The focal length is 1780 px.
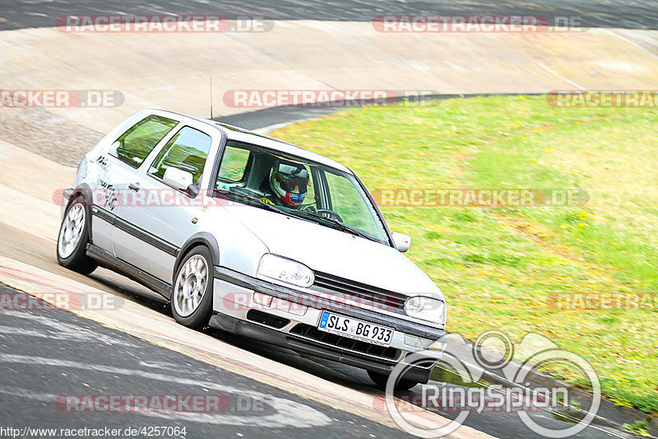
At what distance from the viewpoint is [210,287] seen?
12.8 m

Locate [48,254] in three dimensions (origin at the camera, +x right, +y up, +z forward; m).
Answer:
(-2.83, -0.36, 17.95)

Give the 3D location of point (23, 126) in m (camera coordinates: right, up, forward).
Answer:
(-4.93, 1.50, 28.69)

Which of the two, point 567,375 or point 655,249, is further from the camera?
point 655,249

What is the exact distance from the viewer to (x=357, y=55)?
45.8 metres

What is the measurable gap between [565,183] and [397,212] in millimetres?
7144

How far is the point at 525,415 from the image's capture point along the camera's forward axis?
14.0 m

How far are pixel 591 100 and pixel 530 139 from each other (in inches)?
384

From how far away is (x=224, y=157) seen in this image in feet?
48.8

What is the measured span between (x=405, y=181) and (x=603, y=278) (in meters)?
6.73

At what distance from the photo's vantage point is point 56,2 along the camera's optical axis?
44.6 meters

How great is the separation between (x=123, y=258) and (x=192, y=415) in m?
6.03

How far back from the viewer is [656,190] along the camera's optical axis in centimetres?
3472

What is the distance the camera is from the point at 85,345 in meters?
11.2

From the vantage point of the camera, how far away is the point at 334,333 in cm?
1250

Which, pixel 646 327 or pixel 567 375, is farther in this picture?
pixel 646 327

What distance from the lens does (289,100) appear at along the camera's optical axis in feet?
127

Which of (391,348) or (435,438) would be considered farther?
(391,348)

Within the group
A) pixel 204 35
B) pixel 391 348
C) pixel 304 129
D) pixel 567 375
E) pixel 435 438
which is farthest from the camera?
pixel 204 35

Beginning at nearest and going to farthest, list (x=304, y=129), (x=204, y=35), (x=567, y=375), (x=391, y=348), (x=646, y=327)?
(x=391, y=348)
(x=567, y=375)
(x=646, y=327)
(x=304, y=129)
(x=204, y=35)

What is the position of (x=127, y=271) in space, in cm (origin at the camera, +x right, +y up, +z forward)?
(-174, -45, 1532)

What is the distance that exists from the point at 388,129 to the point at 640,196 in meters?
5.58

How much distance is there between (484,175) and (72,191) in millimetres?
16047
